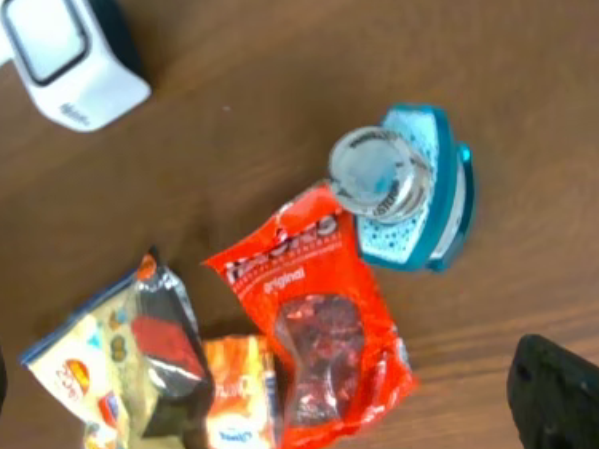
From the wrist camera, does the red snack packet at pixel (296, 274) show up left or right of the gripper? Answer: right
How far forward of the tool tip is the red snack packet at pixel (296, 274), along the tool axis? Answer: 20.2 centimetres
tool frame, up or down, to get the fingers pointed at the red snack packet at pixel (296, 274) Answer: down
